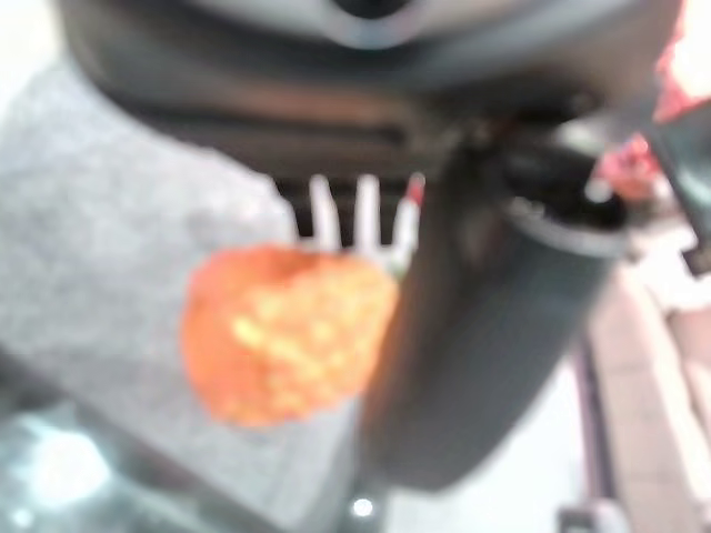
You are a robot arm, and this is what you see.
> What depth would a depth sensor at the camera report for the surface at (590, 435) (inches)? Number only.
50.8
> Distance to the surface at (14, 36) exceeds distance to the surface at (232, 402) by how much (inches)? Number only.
12.3
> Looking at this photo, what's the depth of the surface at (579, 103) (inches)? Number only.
1.9
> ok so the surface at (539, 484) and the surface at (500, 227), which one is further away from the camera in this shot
surface at (539, 484)
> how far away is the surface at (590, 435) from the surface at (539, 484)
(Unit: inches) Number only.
22.3
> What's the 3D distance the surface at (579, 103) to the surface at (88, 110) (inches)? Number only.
25.2
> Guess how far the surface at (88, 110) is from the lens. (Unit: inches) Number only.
18.6
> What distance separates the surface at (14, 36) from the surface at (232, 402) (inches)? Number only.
26.3
